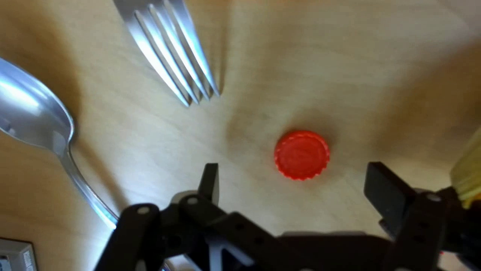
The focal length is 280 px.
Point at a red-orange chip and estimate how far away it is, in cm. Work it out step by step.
Location: (301, 155)
Endpoints: (273, 154), (329, 156)
Size in pixels = sqrt((329 - 273)^2 + (156 - 154)^2) = 56 px
Actual size: about 3.3 cm
Depth = focal length * actual size / size in pixels = 280 * 3.3 / 56 = 16.5 cm
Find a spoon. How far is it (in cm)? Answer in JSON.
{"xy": [34, 109], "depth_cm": 14.9}
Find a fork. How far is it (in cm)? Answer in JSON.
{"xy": [169, 49], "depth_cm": 13.2}
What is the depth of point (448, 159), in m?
0.17
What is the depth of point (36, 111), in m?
0.15
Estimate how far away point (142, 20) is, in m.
0.12
